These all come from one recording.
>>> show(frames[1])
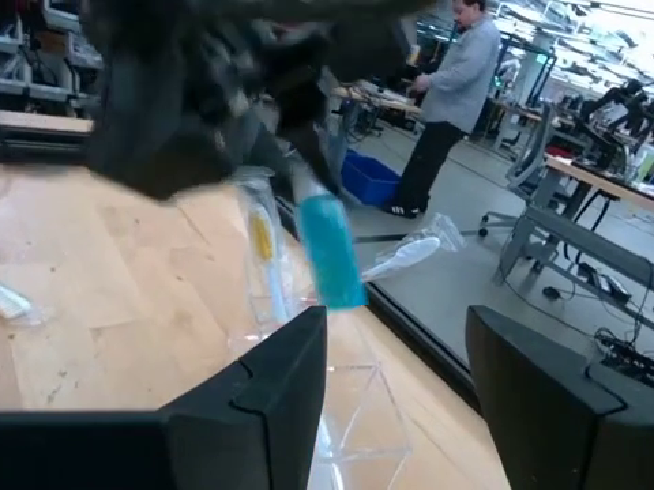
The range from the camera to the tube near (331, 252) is 0.26 meters.
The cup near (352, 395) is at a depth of 0.35 meters.
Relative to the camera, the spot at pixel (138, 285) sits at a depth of 0.40 meters.
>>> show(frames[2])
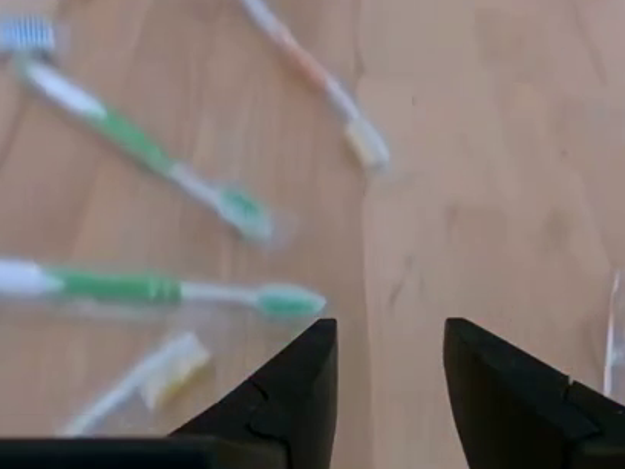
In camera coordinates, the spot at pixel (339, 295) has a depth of 0.24 meters.
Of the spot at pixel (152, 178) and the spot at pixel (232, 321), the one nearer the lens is the spot at pixel (232, 321).
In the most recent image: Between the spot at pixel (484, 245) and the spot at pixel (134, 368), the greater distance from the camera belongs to the spot at pixel (484, 245).
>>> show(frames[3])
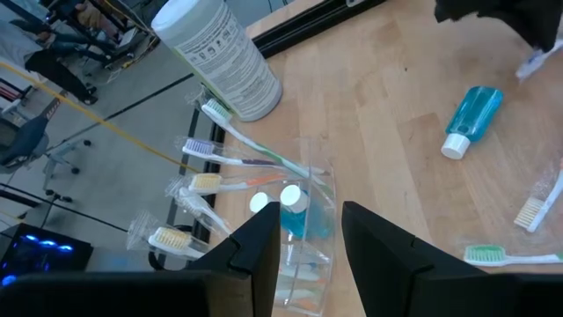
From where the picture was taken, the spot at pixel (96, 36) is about 3.87 meters away.
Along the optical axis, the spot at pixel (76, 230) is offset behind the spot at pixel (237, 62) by 1.88 meters.
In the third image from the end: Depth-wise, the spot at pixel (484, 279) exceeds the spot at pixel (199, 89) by 2.46 meters.
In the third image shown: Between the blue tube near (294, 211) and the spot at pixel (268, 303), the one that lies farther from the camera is the blue tube near (294, 211).
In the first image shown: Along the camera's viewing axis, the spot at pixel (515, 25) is 4.60 meters out.
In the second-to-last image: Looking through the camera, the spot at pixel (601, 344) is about 0.24 meters away.
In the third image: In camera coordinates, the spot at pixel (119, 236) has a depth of 1.99 meters.
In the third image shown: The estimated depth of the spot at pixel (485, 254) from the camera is 0.25 meters.
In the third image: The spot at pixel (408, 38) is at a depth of 0.44 meters.
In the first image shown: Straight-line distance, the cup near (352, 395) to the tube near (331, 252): 0.15 meters.
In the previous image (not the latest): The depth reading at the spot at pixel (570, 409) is 0.06 meters.
